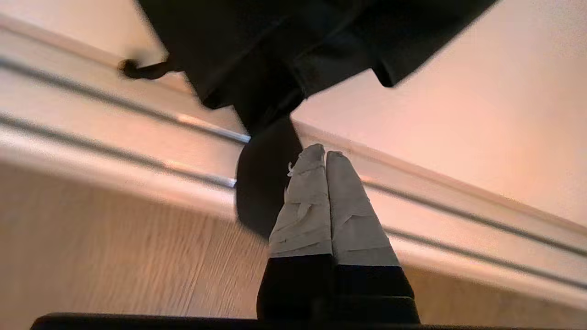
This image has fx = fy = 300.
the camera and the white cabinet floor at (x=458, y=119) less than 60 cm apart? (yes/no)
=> Yes
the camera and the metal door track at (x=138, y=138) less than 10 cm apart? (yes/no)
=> No
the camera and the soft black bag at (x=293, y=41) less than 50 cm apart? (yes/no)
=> Yes
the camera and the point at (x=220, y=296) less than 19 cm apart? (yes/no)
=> No
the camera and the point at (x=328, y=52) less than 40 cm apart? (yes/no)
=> Yes
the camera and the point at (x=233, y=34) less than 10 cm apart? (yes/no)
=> No
